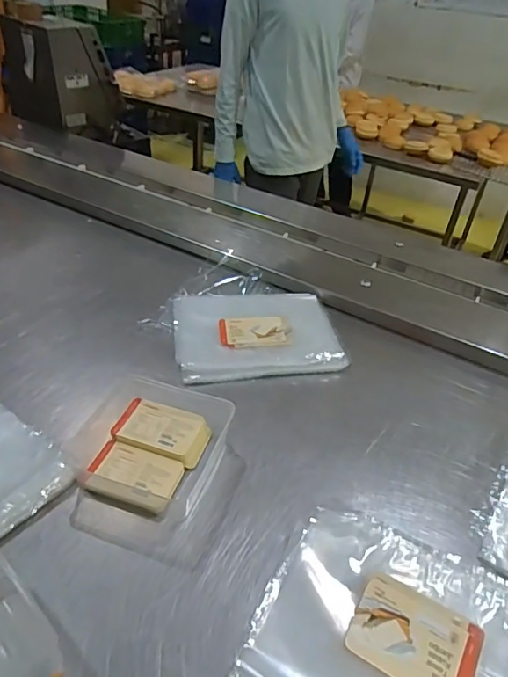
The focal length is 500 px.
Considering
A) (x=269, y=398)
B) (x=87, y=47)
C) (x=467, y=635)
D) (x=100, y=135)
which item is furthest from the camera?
(x=100, y=135)

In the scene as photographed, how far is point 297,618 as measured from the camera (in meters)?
0.570

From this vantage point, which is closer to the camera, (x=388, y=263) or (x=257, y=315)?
(x=257, y=315)

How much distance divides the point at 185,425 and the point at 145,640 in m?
0.309

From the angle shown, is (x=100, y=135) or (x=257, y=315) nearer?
(x=257, y=315)

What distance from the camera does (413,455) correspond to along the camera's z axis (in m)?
0.812

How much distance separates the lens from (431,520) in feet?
2.326

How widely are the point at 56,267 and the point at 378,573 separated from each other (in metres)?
0.987

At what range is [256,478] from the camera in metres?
0.749

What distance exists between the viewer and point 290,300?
3.634 feet

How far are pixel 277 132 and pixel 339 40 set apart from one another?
34.2cm

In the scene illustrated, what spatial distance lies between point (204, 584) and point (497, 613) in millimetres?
344

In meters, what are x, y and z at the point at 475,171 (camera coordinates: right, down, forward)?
(0.887, -0.669, 1.991)

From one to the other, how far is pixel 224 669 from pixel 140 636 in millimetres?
103

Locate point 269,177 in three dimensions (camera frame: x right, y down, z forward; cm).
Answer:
(5.5, -57.5, 176.9)

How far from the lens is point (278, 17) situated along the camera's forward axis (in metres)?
1.455

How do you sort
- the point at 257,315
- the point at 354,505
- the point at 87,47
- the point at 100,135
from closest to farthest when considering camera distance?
the point at 354,505 → the point at 257,315 → the point at 87,47 → the point at 100,135

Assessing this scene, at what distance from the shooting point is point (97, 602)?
599mm

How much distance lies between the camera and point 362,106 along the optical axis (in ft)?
8.102

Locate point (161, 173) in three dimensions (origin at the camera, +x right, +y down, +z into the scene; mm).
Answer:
(-388, -689, 2073)

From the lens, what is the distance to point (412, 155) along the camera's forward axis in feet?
7.085

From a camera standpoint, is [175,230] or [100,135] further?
[100,135]

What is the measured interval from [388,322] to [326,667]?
0.723 m
